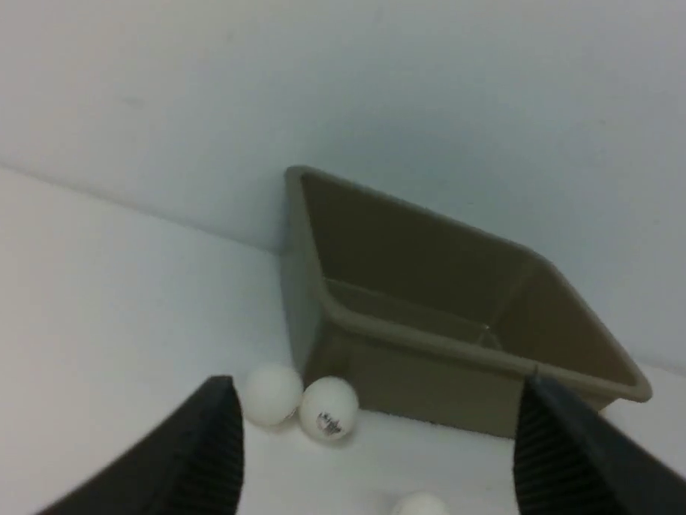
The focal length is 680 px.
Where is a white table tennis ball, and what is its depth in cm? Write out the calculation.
Pixel: (330, 401)
Opposite edges: (321, 439), (336, 378)
Span in the image = √((336 − 321)² + (439 − 378)²) = 63 px
Real span ≈ 4.1 cm
Distance = focal length × real span / span in the image = 680 × 4.1 / 63 = 44.3 cm
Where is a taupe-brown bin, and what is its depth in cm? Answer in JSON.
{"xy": [434, 313], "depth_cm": 67.6}
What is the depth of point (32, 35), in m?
0.50
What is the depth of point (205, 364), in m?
0.49
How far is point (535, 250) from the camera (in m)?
0.70
